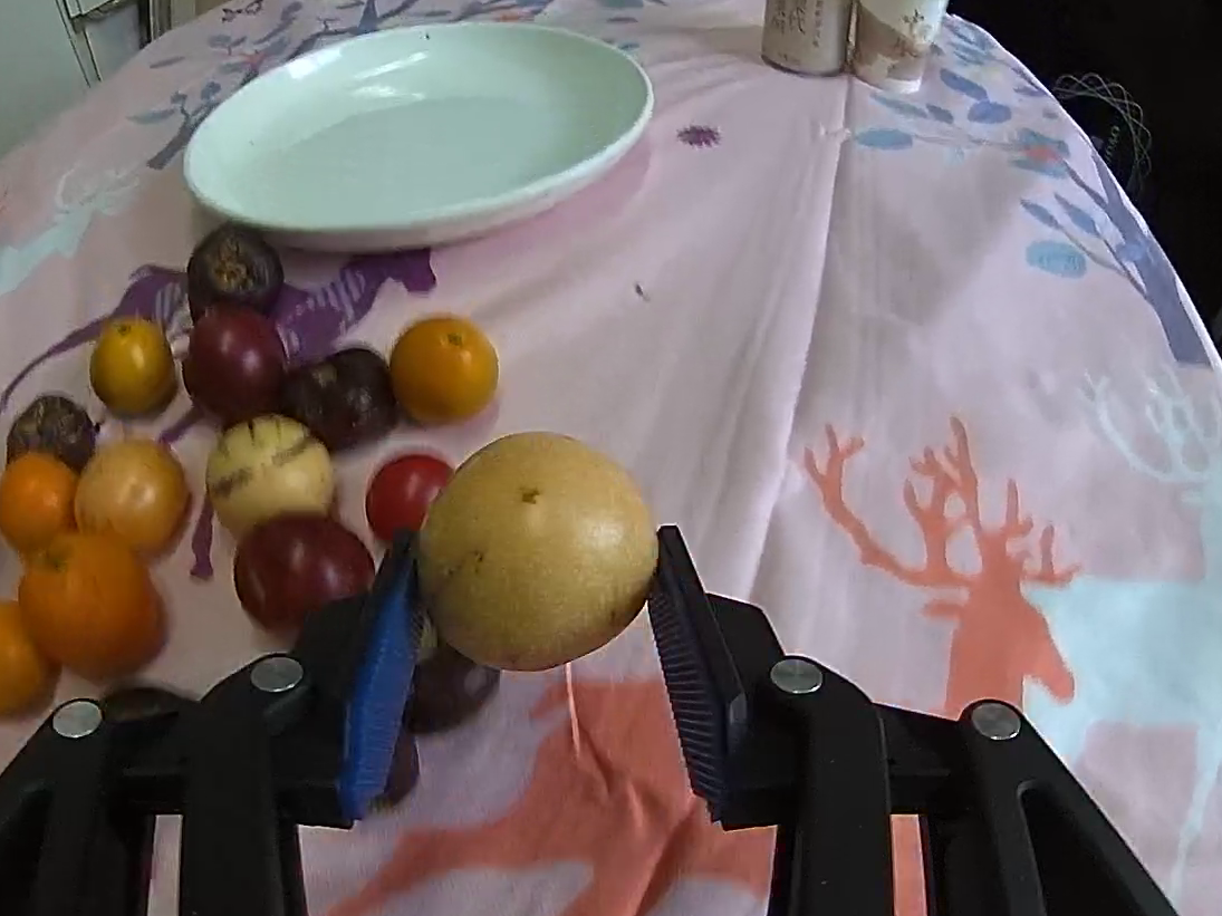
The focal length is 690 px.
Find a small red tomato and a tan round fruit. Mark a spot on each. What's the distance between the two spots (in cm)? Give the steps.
Small red tomato: at (402, 490), depth ≈ 19.5 cm
Tan round fruit: at (538, 550), depth ≈ 10.0 cm
Offset in the image plane ≈ 4.0 cm
Depth offset = 19.5 - 10.0 = 9.5 cm
Distance = √(offset in the image plane² + depth offset²) = √(4.0² + 9.5²) = 10.3 cm
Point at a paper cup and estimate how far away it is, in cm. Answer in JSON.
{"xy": [904, 1], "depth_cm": 36.2}
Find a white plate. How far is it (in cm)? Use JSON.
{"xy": [426, 133], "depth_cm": 38.2}
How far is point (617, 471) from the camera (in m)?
0.115
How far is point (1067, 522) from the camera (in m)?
0.184
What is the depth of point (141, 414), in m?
0.249
